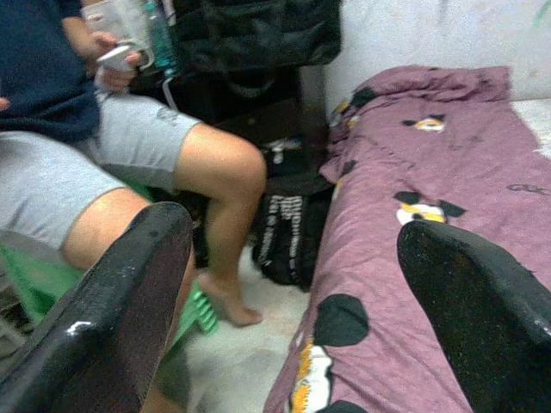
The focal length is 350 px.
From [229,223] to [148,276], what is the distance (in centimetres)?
73.2

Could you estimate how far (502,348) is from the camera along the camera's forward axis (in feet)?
0.209

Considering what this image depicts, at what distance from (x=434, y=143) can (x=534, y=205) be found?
32.7 cm

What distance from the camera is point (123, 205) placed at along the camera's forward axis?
519 millimetres

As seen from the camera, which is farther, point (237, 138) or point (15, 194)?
point (237, 138)

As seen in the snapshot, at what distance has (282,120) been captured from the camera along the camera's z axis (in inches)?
41.17

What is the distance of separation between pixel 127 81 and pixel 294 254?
653 millimetres

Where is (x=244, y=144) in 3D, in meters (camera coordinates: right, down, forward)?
(-0.070, -0.124, 0.727)

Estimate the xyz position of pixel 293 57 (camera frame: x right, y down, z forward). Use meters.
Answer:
(0.040, -0.381, 0.905)

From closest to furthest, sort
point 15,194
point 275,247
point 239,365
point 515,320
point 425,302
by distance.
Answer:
point 515,320, point 425,302, point 15,194, point 239,365, point 275,247

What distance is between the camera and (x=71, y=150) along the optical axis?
588 mm

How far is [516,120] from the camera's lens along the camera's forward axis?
94.6 centimetres

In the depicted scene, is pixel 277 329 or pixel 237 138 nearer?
pixel 237 138

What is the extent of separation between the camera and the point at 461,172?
76.0 cm

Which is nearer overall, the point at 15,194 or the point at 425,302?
the point at 425,302

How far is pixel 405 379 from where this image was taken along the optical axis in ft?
1.289

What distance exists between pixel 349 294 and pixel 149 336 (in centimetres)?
47.8

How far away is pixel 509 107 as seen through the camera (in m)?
1.030

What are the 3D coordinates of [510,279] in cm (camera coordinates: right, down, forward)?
(4.4, 1.4, 6.6)

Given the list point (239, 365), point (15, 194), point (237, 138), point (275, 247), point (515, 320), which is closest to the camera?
point (515, 320)

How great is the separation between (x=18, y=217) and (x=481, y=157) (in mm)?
892

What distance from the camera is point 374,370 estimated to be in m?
0.409

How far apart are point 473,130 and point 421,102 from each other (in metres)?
0.272
